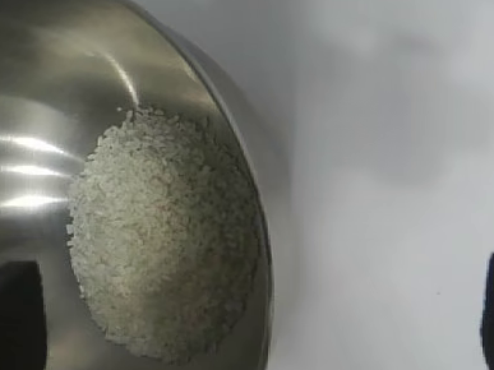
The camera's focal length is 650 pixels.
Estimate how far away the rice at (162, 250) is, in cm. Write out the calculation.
True size ≈ 11.3 cm
Opposite edges: (162, 112), (162, 360)
Size in the image = 360 − 112 = 248 px
Depth = focal length × true size / size in the image = 650 × 11.3 / 248 = 29.6 cm
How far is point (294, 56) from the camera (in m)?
0.280
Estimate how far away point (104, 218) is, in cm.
31.5
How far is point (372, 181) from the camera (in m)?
0.268
